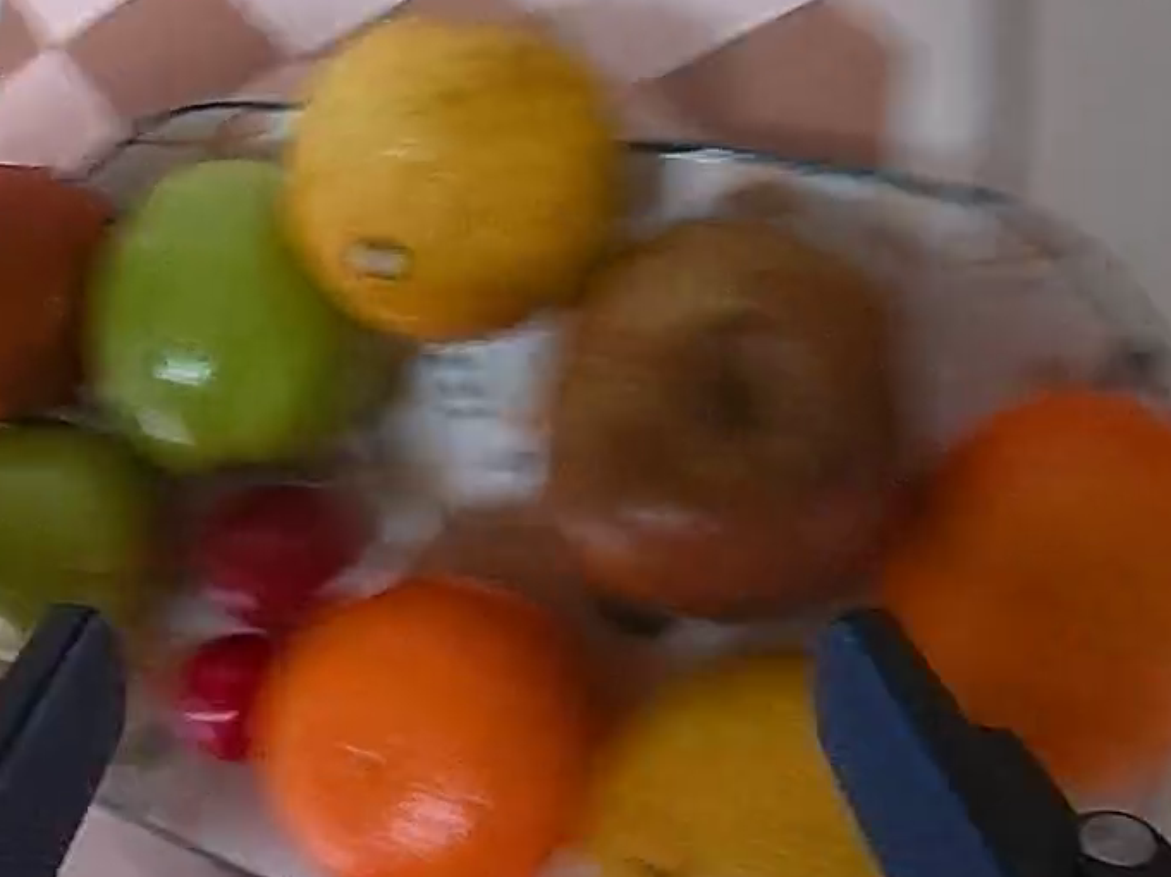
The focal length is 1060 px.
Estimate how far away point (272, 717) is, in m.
0.18
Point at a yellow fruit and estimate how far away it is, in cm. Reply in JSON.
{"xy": [458, 174], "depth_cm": 15.8}
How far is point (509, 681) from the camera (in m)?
0.16
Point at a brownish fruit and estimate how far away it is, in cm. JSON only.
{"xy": [726, 422], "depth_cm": 14.8}
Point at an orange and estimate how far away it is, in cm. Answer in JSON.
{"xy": [420, 726], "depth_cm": 16.0}
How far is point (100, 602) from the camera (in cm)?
19.5
